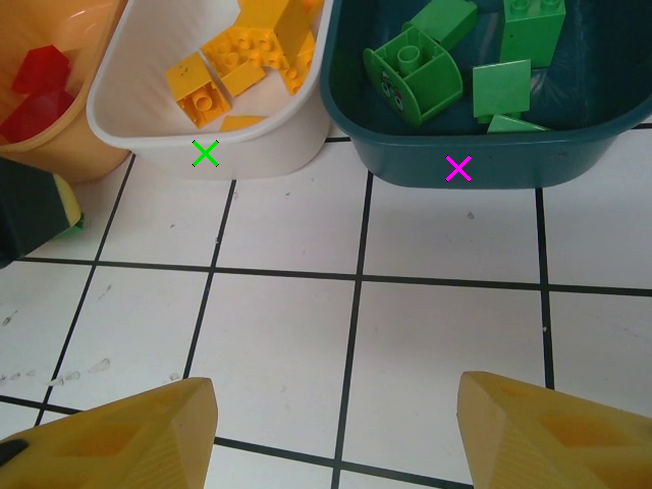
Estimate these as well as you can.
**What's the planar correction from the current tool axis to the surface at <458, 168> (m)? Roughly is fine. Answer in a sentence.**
Move 0.07 m to the right and 0.02 m up.

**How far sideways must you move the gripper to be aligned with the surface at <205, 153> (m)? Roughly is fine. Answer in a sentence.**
It comes to 0.08 m to the left.

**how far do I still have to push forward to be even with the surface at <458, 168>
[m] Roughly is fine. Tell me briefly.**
Close to 0.13 m.

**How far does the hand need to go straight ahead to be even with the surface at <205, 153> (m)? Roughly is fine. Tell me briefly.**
Roughly 0.18 m.

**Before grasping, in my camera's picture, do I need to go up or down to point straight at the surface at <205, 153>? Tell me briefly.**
Should be up.

